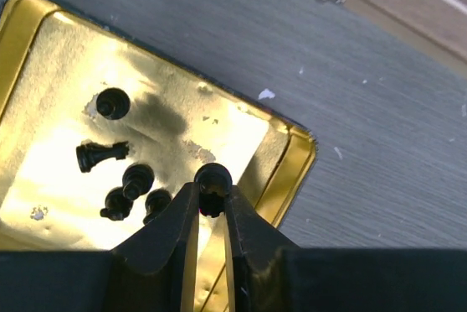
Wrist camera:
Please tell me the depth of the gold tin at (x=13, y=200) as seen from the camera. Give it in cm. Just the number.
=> 22.8
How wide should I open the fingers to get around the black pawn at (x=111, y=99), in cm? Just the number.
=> 2.0
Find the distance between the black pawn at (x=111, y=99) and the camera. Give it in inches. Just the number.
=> 8.5
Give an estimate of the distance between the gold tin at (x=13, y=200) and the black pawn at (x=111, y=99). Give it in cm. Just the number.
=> 9.1
